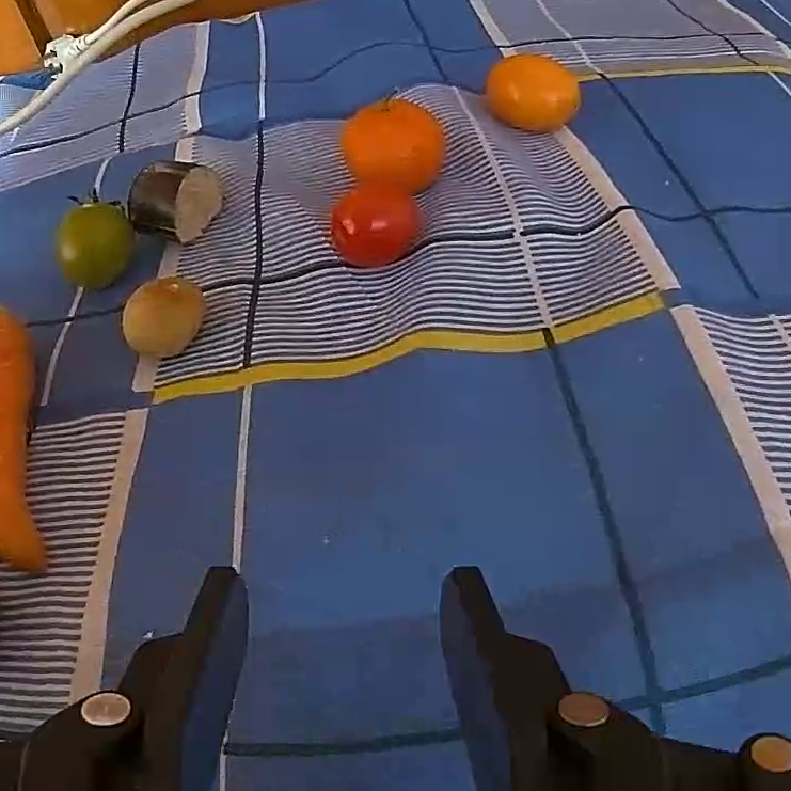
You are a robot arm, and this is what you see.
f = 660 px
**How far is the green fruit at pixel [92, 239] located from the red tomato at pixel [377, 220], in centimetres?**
Around 10.7 cm.

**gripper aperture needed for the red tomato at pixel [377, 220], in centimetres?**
About 3.0 cm.

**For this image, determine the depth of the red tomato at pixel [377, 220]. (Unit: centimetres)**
Roughly 20.8 cm from the viewpoint.

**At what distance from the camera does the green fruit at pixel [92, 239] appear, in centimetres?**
Somewhere near 22.8 cm.

